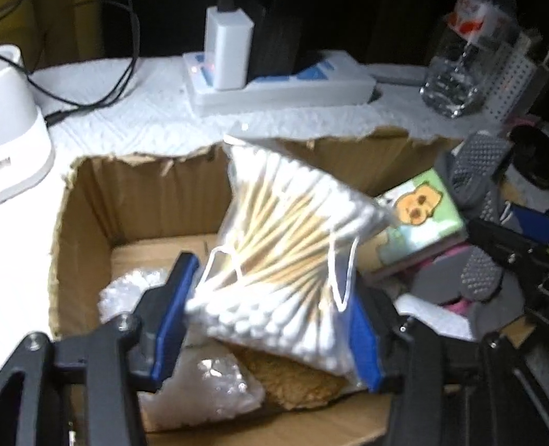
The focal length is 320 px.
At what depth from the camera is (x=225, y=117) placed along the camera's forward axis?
25.5cm

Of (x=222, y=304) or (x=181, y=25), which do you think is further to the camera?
(x=181, y=25)

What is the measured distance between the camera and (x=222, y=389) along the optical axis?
0.111 meters

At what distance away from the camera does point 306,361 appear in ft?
0.336

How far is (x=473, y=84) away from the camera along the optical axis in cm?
30.8

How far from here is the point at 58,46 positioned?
313 mm

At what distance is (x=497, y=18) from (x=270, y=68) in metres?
0.257

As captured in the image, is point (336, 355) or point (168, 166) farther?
point (168, 166)

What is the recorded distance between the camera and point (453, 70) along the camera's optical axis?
298 mm

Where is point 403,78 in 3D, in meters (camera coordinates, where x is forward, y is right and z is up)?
(0.365, 0.173, 0.185)

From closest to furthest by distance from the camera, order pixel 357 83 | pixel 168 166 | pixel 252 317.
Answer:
pixel 252 317 → pixel 168 166 → pixel 357 83

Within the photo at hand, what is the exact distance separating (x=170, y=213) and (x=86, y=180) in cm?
5.0

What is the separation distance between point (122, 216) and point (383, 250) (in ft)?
0.471

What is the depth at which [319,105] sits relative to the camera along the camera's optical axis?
28.8 cm

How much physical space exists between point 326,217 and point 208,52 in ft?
0.615

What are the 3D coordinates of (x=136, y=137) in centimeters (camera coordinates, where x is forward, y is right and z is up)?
(22.4, -10.7, 6.4)

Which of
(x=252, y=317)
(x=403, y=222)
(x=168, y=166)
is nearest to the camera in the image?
(x=252, y=317)

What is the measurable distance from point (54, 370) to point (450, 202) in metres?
0.190

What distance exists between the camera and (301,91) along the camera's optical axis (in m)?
0.269

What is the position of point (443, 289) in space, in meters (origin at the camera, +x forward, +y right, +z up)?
(0.159, 0.094, -0.040)

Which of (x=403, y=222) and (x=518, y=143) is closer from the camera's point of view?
(x=403, y=222)

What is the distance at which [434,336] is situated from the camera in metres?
0.075

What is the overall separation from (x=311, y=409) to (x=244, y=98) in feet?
0.758
